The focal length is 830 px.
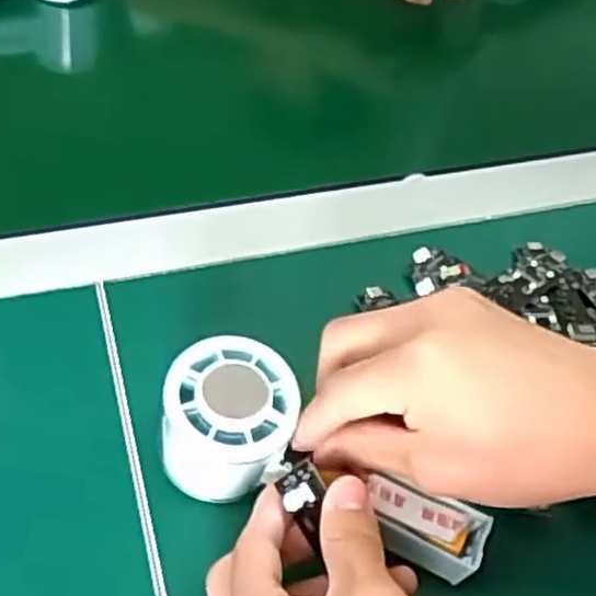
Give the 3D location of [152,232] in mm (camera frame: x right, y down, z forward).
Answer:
(-84, -38, 481)

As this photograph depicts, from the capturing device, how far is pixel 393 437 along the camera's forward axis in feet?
1.07

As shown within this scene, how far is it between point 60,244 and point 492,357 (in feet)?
0.87

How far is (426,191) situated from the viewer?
0.53m

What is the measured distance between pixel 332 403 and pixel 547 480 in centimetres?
8.5

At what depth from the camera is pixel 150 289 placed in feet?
1.48

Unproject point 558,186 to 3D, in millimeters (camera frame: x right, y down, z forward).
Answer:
(169, -72, 542)

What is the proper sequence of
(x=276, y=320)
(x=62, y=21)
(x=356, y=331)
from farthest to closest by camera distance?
(x=62, y=21), (x=276, y=320), (x=356, y=331)

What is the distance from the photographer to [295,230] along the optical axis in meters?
0.50

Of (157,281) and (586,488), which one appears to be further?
(157,281)

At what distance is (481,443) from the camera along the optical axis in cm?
30.4

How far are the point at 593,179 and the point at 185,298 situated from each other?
0.28m

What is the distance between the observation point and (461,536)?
35.8cm

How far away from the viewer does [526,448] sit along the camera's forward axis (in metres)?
0.30

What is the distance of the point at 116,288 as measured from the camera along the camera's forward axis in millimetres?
447

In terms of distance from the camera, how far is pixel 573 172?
0.54 m

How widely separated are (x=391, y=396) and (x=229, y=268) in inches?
6.83

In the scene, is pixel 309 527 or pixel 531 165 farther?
pixel 531 165

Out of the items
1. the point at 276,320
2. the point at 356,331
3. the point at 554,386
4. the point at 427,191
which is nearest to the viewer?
the point at 554,386

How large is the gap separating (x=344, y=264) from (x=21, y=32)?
0.31m

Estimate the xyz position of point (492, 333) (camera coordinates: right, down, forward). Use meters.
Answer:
(0.072, 0.013, 0.308)

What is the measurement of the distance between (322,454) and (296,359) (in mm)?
100
